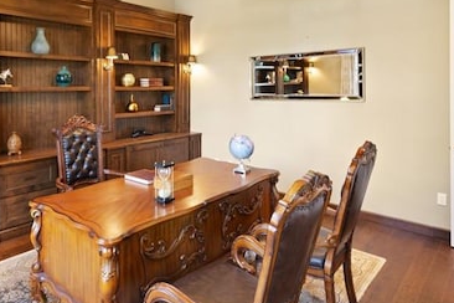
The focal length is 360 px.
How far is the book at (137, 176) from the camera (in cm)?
264.8
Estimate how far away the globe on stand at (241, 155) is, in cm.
281.2
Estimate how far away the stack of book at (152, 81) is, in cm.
549.6
